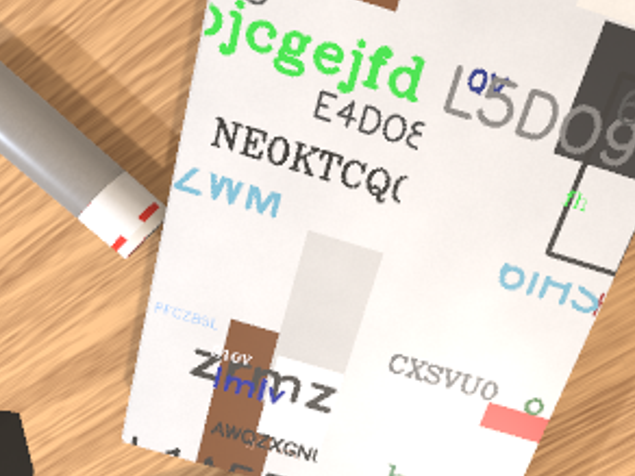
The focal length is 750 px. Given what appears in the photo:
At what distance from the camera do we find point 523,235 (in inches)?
7.62

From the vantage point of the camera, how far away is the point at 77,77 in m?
0.21

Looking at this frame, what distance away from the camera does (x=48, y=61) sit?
21.5 cm

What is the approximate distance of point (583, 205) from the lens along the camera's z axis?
0.616ft

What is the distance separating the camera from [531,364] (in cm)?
20.7

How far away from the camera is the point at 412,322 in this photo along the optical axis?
0.21 meters

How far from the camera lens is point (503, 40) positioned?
0.18 m

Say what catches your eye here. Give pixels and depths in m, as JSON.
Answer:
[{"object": "battery", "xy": [46, 148], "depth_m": 0.206}, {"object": "book", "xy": [405, 181], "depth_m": 0.194}]
